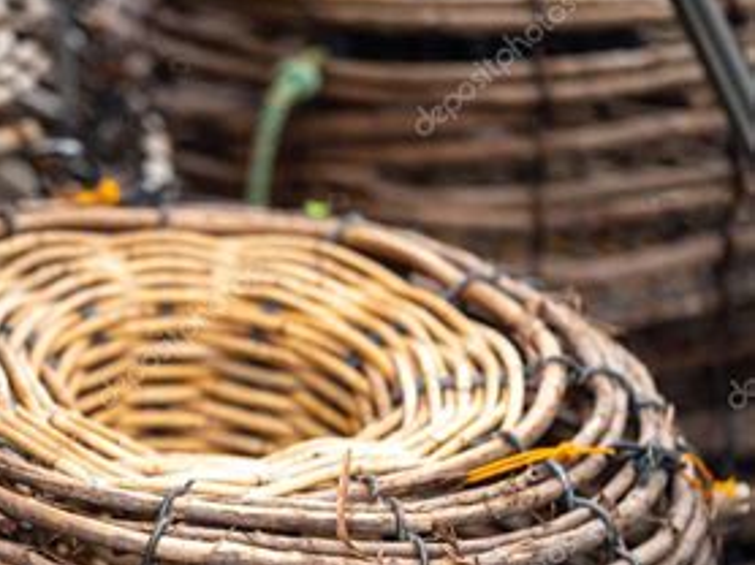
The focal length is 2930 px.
For a two-finger grasp, how wide is the orange rope at pixel 536,460?
About 0.01 m, judging by the image.

Estimate the distance from the camera to the teal rope knot at pixel 275,118.
About 2.58 m.

